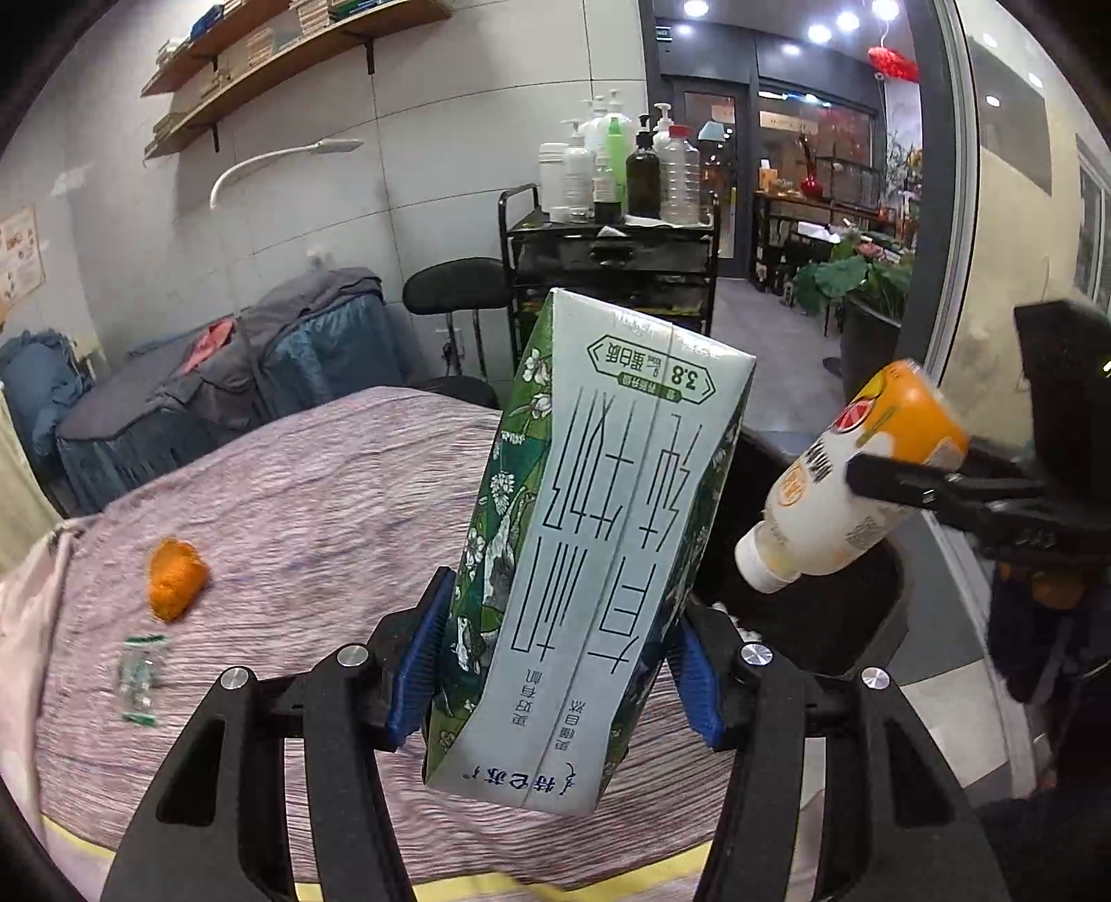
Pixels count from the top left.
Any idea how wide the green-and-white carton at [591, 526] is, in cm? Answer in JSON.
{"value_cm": 4.5}
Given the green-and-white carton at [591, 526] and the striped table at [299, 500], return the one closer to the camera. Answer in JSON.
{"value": "green-and-white carton"}
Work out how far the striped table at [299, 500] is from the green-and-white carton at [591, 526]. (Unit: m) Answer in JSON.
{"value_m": 0.310}
